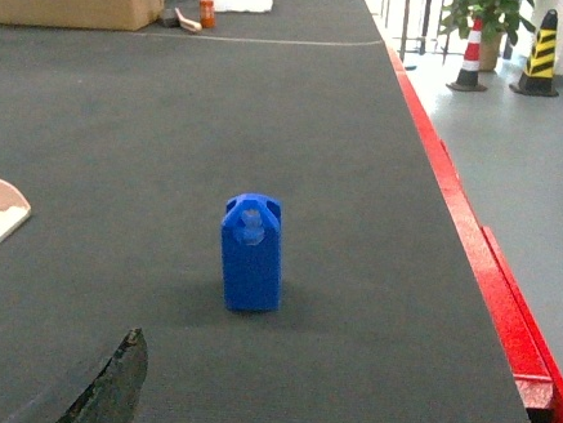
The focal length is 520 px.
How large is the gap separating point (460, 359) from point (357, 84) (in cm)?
78.8

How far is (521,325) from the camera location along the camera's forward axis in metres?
0.41

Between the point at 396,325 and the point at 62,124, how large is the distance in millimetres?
653

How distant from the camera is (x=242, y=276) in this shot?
412 mm

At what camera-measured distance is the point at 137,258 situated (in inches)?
19.73

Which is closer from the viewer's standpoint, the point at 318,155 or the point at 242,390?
the point at 242,390

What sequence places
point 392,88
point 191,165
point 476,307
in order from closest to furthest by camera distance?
point 476,307 < point 191,165 < point 392,88

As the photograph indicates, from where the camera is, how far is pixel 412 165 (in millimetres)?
717

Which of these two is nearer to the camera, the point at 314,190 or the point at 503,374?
the point at 503,374

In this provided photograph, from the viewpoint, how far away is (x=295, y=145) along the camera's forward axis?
2.551 feet

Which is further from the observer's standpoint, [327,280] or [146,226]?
[146,226]

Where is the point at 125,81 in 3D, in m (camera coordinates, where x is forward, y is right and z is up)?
(1.060, -0.316, 0.264)

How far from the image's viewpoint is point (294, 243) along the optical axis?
0.53 m

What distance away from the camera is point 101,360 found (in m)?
0.09

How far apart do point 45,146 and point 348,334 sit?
56.1 cm

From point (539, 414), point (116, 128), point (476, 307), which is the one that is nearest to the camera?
point (539, 414)

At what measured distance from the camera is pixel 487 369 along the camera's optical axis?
1.222 ft

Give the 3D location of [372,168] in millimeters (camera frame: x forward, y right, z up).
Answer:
(706, 127, 60)

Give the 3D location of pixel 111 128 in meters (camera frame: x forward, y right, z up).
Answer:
(0.829, -0.269, 0.132)

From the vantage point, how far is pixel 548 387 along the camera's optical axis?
353 millimetres

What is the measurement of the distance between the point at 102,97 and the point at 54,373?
2.285ft

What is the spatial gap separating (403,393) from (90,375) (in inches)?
12.24

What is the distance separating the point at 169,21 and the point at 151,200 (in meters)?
1.14
